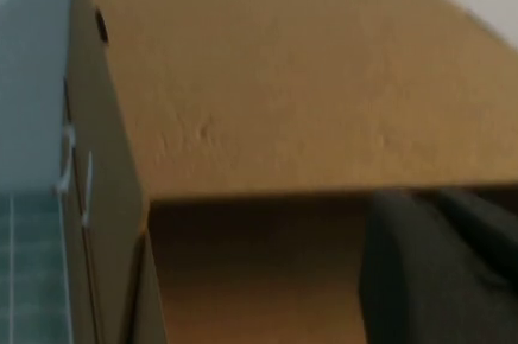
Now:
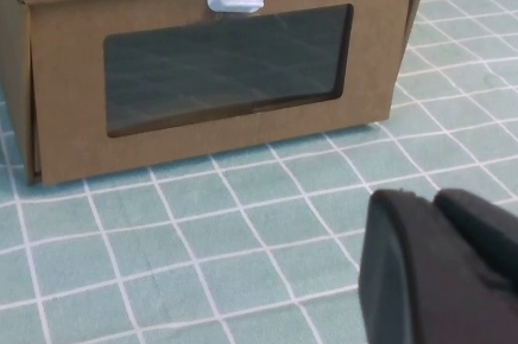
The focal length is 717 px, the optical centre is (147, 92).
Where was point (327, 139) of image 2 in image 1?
out of view
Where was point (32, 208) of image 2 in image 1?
out of view
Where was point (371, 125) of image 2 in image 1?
out of view
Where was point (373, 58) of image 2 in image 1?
out of view
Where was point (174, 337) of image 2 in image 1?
out of view
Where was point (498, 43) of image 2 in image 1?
out of view
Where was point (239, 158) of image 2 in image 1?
out of view
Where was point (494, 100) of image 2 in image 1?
out of view
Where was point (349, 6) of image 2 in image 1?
out of view
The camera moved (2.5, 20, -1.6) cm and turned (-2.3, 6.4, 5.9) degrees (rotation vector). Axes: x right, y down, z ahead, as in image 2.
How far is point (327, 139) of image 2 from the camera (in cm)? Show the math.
In image 1: out of view, so can't triangulate
Depth ≈ 54.0 cm
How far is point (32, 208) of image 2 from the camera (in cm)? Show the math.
In image 1: out of view, so can't triangulate
Depth ≈ 46.7 cm
